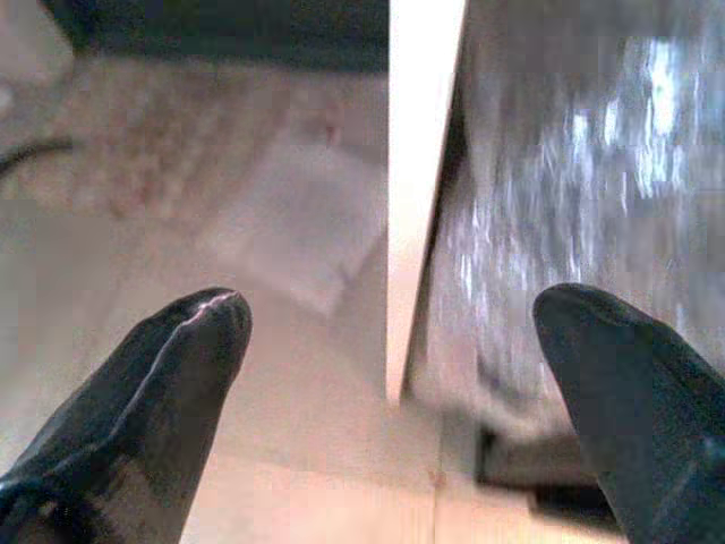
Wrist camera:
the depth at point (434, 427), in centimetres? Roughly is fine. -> I'd say 67 cm.
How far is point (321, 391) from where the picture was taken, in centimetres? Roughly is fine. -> The depth is 69 cm.
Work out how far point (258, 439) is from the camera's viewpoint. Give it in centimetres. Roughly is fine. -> That's 67 cm.
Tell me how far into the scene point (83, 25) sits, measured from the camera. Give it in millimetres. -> 939 mm from the camera.
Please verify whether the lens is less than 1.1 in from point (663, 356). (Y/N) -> N
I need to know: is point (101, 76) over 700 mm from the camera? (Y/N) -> Y
